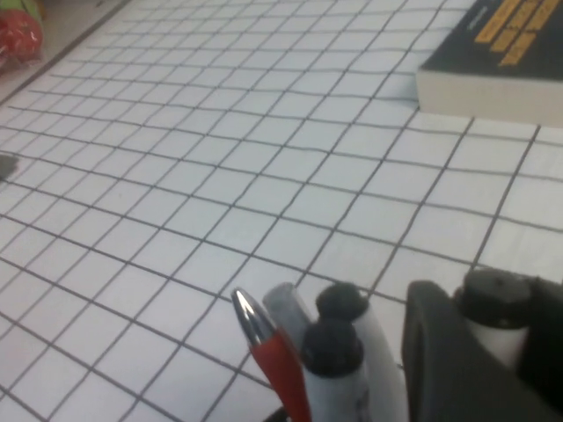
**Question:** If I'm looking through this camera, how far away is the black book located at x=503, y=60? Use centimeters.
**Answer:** 40.5

